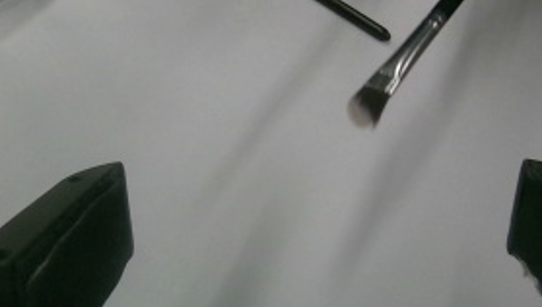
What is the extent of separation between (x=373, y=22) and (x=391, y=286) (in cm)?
15.5

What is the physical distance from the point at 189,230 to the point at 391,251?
8.9 centimetres

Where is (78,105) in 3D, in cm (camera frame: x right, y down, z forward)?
(-9.4, -2.3, 20.7)

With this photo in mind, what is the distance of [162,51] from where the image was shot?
231 mm

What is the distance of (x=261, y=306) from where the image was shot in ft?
0.552

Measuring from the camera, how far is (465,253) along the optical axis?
0.618 feet

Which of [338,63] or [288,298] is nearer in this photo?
[288,298]

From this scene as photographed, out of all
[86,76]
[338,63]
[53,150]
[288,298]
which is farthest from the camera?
[338,63]

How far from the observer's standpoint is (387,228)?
0.191 metres

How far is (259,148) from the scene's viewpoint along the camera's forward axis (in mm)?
206

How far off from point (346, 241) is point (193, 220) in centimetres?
6.8

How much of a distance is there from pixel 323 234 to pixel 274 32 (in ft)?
0.411

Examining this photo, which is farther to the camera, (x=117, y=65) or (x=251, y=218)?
(x=117, y=65)

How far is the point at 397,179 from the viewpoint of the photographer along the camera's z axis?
205 mm

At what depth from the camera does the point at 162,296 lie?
0.166 meters

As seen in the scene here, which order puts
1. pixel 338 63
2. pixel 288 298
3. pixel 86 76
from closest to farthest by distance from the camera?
1. pixel 288 298
2. pixel 86 76
3. pixel 338 63

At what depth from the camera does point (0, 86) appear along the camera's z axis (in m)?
0.208

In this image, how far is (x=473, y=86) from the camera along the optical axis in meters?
0.242

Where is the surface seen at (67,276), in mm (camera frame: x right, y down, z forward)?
(-33, 20, 69)

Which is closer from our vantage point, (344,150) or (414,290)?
(414,290)

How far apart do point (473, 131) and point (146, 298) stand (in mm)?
182

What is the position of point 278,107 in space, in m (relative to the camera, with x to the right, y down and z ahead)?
(0.004, -0.024, 0.220)

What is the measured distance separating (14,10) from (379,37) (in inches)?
8.21
